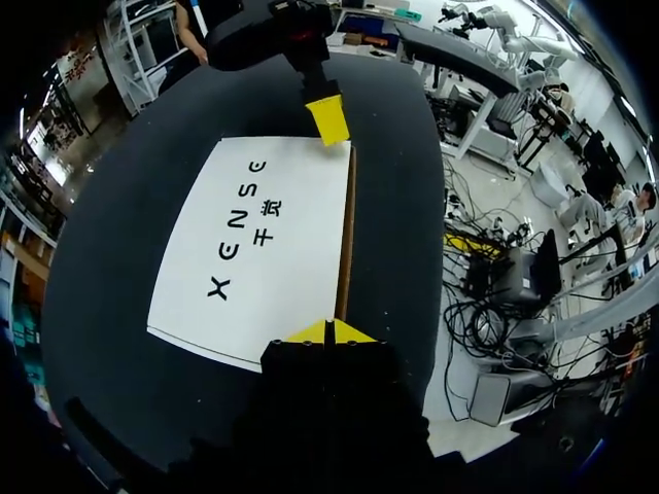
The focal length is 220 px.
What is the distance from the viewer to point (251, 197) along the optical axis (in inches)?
5.73

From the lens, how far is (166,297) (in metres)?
0.115

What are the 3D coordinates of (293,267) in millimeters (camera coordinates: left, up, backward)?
(22, -15, -126)

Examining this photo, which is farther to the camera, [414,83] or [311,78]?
[414,83]

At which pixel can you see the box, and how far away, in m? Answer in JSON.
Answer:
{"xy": [257, 248], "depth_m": 0.130}

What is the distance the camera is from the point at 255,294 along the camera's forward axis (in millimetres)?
118

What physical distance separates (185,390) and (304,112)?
361 millimetres

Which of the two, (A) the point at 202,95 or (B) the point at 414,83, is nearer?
(A) the point at 202,95

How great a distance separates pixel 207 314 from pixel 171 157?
261mm

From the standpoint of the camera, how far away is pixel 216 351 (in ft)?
0.342

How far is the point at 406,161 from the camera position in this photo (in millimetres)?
239

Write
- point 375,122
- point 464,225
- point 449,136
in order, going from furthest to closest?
point 449,136 > point 464,225 > point 375,122

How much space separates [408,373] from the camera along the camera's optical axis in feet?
0.474

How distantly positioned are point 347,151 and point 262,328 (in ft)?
0.472

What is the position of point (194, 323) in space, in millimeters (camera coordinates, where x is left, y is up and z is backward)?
(86, -51, -109)

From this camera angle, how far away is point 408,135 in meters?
0.263

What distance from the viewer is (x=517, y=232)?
42.53 inches

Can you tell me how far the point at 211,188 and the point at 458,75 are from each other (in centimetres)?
388.7
